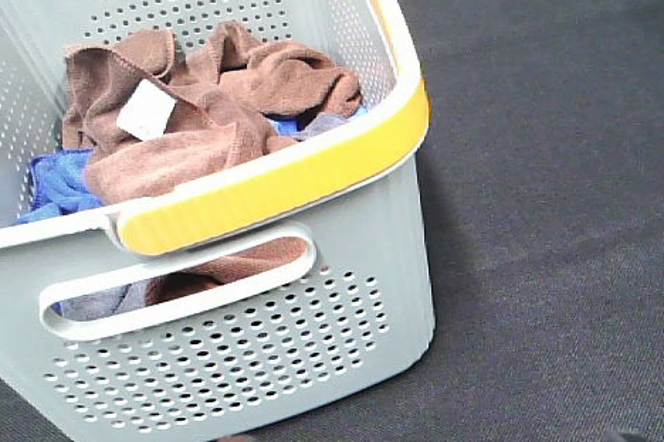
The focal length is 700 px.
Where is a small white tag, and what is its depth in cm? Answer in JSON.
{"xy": [142, 118], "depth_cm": 44.0}
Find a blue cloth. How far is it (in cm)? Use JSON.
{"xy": [61, 193], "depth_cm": 47.7}
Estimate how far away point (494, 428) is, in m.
0.41
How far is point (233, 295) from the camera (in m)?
0.32
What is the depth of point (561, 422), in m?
0.41
